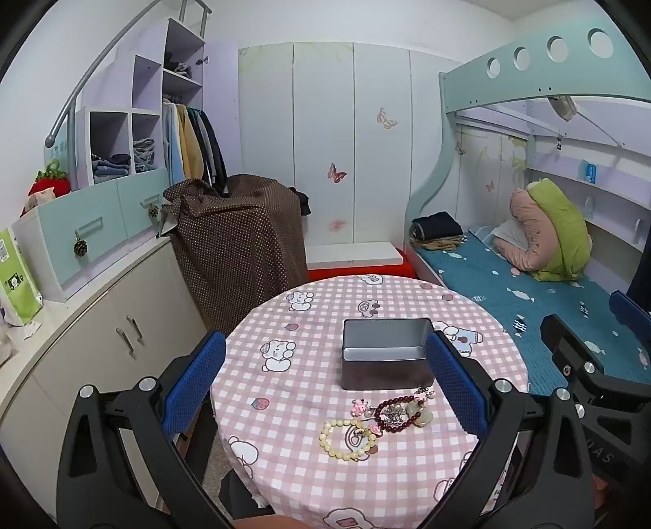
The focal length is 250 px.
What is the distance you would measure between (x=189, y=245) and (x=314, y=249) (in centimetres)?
89.3

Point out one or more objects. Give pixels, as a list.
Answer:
- round table (309, 480)
- tin (385, 354)

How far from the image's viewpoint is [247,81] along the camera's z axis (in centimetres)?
126.3

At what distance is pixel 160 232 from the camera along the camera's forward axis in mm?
894

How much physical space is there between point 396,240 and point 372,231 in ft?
0.63

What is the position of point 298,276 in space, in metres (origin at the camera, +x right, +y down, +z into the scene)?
(-0.135, 0.072, 1.255)

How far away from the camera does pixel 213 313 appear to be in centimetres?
109.9

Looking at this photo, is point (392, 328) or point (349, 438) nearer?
point (349, 438)

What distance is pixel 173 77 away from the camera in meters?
0.88

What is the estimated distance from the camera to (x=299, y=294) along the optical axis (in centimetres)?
59.4

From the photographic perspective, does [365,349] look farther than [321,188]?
No

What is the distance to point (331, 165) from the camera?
5.054 ft

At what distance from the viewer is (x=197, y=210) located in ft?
3.05

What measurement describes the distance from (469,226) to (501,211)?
343 mm

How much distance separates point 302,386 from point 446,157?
5.592 ft

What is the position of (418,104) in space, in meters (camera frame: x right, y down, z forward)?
(0.621, -1.058, 1.356)

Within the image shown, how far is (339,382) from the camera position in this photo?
0.35 meters

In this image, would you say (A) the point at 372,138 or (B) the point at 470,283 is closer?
(B) the point at 470,283
